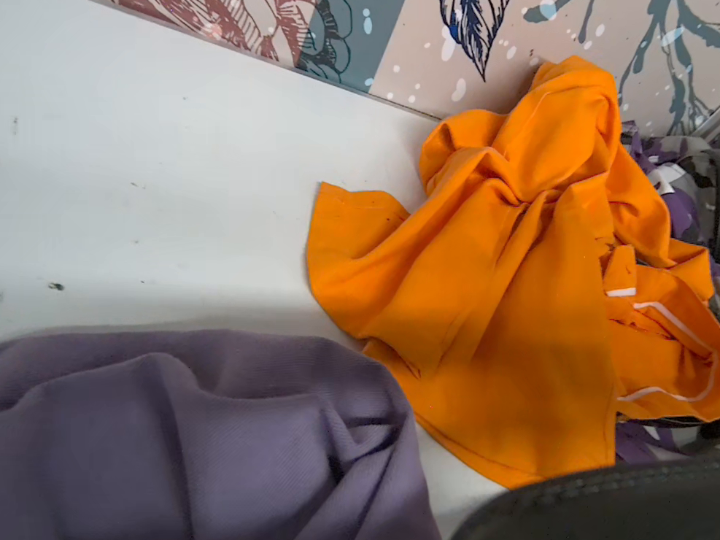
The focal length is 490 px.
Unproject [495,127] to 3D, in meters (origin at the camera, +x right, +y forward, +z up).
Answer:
(0.159, 0.556, 0.154)

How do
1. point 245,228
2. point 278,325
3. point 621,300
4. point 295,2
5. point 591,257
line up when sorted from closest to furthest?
point 278,325 < point 245,228 < point 591,257 < point 621,300 < point 295,2

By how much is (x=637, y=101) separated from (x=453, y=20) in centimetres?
33.9

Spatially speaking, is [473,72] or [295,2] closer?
[295,2]

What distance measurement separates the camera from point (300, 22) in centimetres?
52.5

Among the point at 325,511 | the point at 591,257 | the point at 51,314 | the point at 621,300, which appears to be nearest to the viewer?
the point at 325,511

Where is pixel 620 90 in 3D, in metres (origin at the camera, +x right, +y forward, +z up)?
(0.379, 0.673, 0.244)

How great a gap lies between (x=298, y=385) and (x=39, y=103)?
0.254 metres

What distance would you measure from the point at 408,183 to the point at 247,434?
0.324 meters

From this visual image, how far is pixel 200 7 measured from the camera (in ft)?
1.631

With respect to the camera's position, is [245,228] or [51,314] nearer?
[51,314]

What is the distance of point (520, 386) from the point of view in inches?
13.88

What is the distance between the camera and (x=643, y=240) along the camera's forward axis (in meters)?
0.526

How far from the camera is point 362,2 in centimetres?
52.2

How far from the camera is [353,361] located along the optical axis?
0.268 m

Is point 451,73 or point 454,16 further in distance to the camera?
point 451,73

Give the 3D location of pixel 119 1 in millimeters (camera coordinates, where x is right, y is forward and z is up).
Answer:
(-205, 480, 220)

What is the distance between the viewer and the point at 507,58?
0.603 metres

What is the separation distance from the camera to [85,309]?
11.35 inches

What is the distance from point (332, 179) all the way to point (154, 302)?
0.189m

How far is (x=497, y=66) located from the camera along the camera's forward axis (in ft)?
1.998

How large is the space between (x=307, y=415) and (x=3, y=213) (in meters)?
0.202

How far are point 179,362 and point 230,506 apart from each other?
2.41 inches
